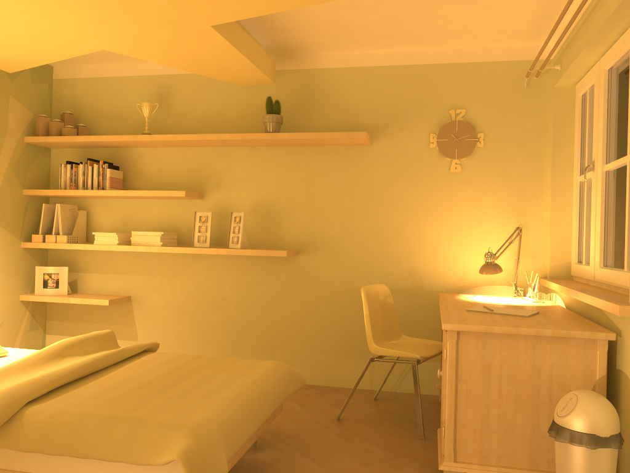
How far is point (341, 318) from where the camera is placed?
3922 millimetres

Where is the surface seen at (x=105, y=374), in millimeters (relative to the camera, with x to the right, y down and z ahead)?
(-946, 624, 2463)

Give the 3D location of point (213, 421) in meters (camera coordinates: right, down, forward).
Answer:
(-0.36, 0.65, 1.90)

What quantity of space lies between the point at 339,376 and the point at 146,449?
7.44ft

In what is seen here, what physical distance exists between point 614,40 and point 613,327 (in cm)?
146

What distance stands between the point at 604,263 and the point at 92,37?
10.1ft

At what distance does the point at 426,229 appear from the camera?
3.80 m

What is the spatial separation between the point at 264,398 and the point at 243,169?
6.99 feet

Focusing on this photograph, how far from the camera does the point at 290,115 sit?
4.01 meters

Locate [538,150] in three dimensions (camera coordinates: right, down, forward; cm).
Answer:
(149, -57, 365)

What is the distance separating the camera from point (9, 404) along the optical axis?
6.29ft

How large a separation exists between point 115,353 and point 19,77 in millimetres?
2581

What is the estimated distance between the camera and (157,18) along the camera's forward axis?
276cm

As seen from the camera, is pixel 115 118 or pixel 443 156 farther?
pixel 115 118

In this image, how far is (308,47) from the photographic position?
12.5ft

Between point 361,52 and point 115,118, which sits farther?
point 115,118

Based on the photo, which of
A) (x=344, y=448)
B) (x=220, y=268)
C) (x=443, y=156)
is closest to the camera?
(x=344, y=448)

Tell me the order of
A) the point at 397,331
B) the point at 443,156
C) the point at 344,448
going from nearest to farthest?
1. the point at 344,448
2. the point at 397,331
3. the point at 443,156

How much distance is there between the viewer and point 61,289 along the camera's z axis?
165 inches

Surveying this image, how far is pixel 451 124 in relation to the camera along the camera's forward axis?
12.3 ft

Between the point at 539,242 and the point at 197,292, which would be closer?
the point at 539,242

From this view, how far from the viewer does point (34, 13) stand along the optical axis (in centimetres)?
274

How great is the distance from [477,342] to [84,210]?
131 inches
